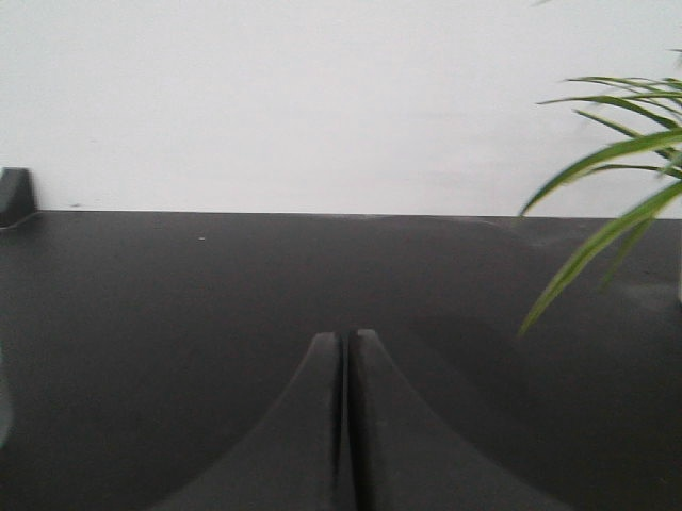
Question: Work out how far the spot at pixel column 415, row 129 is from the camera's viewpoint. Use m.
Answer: It's about 0.842 meters away.

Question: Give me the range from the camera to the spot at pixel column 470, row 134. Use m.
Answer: About 0.853 meters.

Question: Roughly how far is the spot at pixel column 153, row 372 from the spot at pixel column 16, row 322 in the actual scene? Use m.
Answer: About 0.176 meters apart.

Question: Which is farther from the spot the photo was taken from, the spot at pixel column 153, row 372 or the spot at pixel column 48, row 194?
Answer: The spot at pixel column 48, row 194 is deeper.

